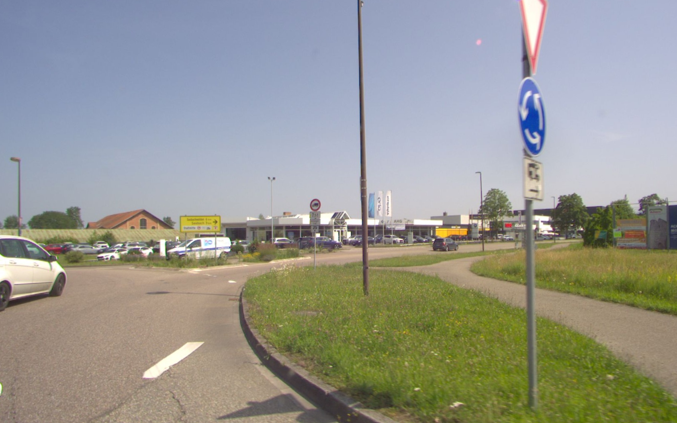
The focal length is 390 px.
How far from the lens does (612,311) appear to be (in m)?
7.93

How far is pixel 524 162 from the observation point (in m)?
2.98

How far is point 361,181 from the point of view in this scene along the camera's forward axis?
33.3 ft

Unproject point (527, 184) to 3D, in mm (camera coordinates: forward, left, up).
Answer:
(2916, -1412, 195)

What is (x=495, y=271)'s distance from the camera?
16.5 metres

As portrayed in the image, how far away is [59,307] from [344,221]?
65472mm

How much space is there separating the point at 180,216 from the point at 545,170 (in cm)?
2404

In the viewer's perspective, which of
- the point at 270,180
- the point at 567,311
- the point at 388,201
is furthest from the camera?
the point at 388,201

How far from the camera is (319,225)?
19.1 m

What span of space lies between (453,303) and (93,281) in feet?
43.7

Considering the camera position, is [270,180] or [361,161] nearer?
[361,161]

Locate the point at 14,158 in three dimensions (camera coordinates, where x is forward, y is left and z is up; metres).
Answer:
(31.36, 24.93, 3.91)

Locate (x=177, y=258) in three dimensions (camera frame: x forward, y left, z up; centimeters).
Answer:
(2629, 1061, -298)

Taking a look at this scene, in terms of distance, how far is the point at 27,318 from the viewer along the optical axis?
7.38 meters

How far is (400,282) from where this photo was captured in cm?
1286

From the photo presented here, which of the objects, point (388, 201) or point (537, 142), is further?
point (388, 201)

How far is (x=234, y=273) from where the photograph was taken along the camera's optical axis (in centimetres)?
1909

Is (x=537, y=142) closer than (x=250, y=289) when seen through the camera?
Yes

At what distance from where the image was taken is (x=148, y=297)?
1037cm

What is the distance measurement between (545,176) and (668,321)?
6.12m

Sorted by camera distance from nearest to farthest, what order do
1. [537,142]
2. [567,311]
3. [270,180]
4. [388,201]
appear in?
[537,142] → [567,311] → [270,180] → [388,201]

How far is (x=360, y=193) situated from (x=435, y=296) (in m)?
3.15

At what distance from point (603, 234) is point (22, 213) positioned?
2104 inches
